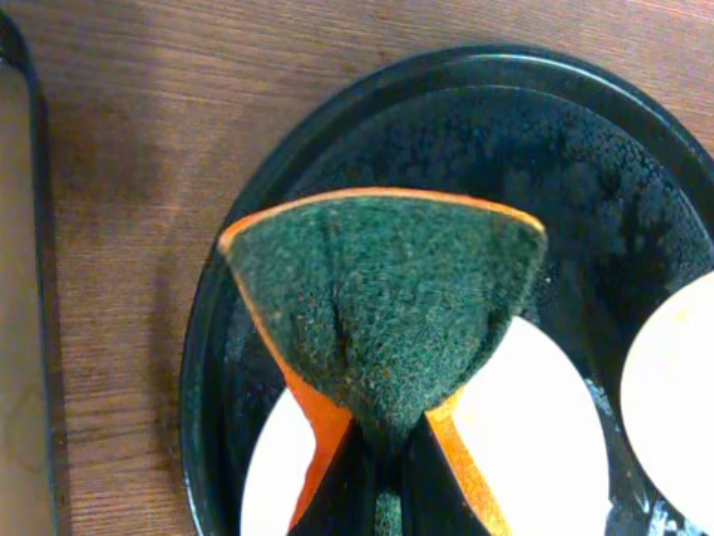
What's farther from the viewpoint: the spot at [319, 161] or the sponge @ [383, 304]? the spot at [319, 161]
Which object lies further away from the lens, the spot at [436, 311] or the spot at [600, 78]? the spot at [600, 78]
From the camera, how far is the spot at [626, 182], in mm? around 298 mm
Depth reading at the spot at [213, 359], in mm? around 211 mm
